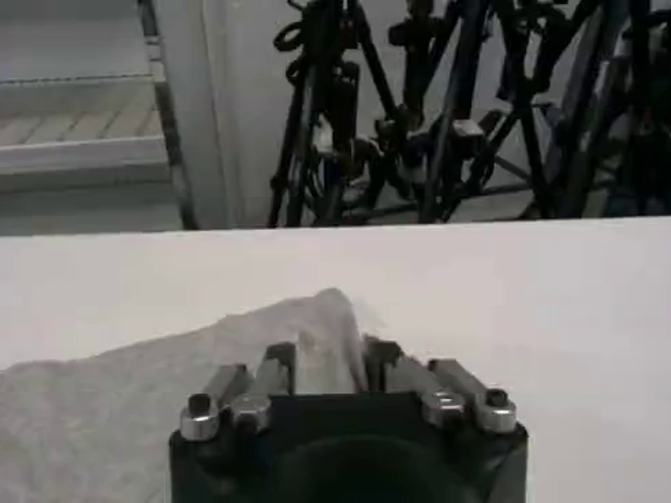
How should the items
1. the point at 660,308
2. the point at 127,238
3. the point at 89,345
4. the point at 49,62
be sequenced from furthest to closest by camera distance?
the point at 49,62 → the point at 127,238 → the point at 660,308 → the point at 89,345

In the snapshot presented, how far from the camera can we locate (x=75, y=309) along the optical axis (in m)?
0.219

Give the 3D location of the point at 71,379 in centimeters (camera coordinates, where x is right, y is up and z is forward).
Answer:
(-11.1, -5.4, 18.5)

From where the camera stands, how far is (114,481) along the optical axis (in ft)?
0.496

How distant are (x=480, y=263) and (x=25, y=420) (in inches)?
8.90

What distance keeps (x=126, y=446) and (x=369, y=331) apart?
4.36 inches

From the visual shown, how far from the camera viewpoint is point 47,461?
156mm

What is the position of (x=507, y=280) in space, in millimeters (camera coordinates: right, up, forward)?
(92, -16, 243)

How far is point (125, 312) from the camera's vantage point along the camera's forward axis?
0.715ft

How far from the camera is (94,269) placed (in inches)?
9.60

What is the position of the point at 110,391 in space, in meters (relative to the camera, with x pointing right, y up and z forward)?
(-0.092, -0.057, 0.181)

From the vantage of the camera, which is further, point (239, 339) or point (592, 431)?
point (239, 339)

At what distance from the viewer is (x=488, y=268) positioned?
0.822 feet

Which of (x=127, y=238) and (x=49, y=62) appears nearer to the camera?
(x=127, y=238)

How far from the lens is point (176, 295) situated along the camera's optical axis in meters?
0.228

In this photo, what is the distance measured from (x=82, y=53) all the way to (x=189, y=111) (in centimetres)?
23.9

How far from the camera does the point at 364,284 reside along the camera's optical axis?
0.780ft

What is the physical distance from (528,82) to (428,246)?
0.801 metres

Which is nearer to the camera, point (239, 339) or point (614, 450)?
point (614, 450)

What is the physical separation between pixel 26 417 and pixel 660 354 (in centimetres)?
26.8

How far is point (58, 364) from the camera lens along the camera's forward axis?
19.0 centimetres

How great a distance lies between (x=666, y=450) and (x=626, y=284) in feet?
0.323

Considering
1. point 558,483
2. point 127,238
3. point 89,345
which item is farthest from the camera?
point 127,238
